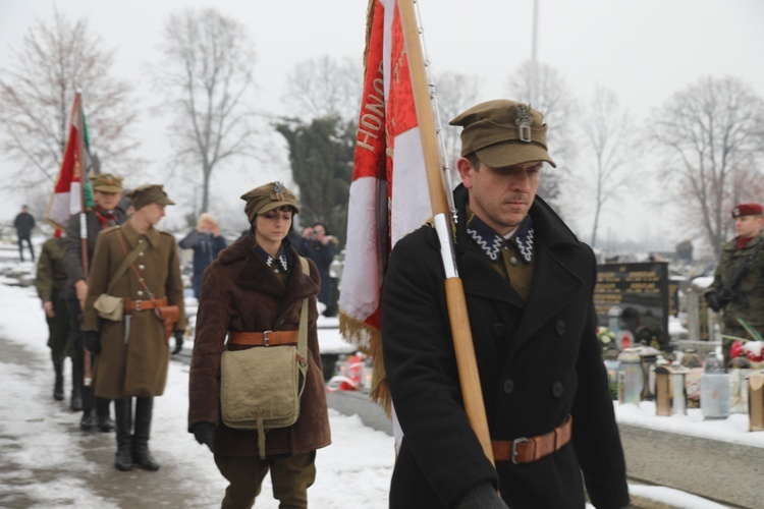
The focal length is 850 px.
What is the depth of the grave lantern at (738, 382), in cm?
588.7
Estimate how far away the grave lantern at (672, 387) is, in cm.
604.7
